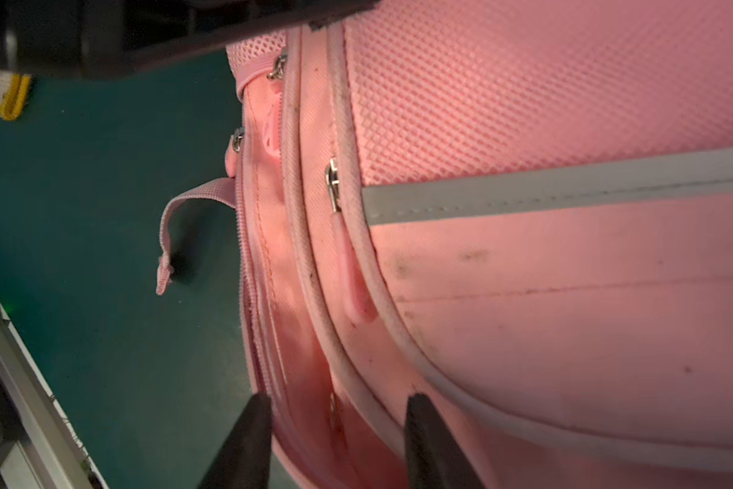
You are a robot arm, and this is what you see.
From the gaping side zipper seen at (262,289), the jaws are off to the right as seen in the photo.
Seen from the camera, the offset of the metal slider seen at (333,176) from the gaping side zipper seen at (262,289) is 2.4 cm to the right, 3.5 cm up and 2.5 cm back.
